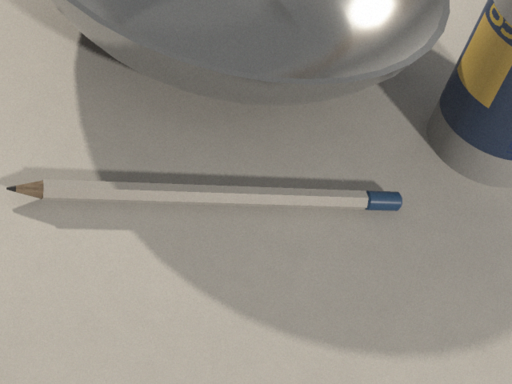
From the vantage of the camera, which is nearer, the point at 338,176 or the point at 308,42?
the point at 338,176

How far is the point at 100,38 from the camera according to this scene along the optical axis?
36.0 centimetres

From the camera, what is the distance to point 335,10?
1.510ft

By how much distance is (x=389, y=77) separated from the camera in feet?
1.260

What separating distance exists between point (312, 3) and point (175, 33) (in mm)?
74

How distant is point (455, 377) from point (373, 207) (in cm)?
7.4

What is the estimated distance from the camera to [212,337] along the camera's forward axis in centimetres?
32.3

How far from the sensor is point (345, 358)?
0.331 m

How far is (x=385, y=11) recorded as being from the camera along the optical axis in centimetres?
44.8

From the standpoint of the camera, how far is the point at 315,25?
456mm

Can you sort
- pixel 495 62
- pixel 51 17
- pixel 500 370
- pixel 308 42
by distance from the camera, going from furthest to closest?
pixel 308 42, pixel 51 17, pixel 495 62, pixel 500 370

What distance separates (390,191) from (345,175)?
20 millimetres

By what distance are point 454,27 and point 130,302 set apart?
24.5 centimetres

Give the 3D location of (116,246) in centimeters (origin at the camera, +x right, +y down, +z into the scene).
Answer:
(-4.6, 1.8, 34.0)

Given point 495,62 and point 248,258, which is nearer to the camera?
point 248,258

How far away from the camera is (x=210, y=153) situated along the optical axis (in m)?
0.384

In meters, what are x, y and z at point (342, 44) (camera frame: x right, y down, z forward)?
(0.037, -0.064, 0.444)
